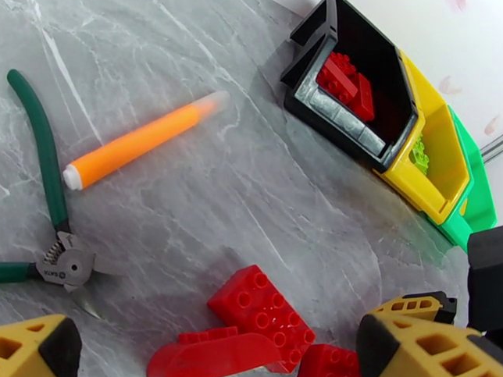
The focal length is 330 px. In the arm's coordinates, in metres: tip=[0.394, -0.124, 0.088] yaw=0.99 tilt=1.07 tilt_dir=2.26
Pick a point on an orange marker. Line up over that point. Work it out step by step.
Orange marker: at (98, 163)
Where the gripper would land: (148, 336)
Offset right in the picture ≈ -0.040 m
Offset up in the picture ≈ 0.086 m
Picture right, in the arm's axes = (cos(yaw), sin(yaw)) = (cos(0.99), sin(0.99)) = (0.549, 0.836)
Picture up, in the arm's axes = (-sin(yaw), cos(yaw)) = (-0.836, 0.549)
Move = offset right * picture right + offset up * picture up = -0.040 * (0.549, 0.836) + 0.086 * (-0.836, 0.549) = (-0.094, 0.014) m
New position = tip + move = (0.394, -0.124) + (-0.094, 0.014) = (0.300, -0.110) m
Distance to move = sqrt((-0.094)^2 + 0.014^2) = 0.095 m
Lined up already (within 0.02 m)? 0.095 >= 0.02, so no
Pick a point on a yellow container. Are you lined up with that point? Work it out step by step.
Yellow container: at (434, 193)
Where the gripper would land: (148, 336)
Offset right in the picture ≈ 0.282 m
Offset up in the picture ≈ 0.126 m
Picture right, in the arm's axes = (cos(yaw), sin(yaw)) = (cos(0.99), sin(0.99)) = (0.549, 0.836)
Picture up, in the arm's axes = (-sin(yaw), cos(yaw)) = (-0.836, 0.549)
Move = offset right * picture right + offset up * picture up = 0.282 * (0.549, 0.836) + 0.126 * (-0.836, 0.549) = (0.049, 0.305) m
New position = tip + move = (0.394, -0.124) + (0.049, 0.305) = (0.443, 0.181) m
Distance to move = sqrt(0.049^2 + 0.305^2) = 0.309 m
Lined up (within 0.02 m)? 0.309 >= 0.02, so no
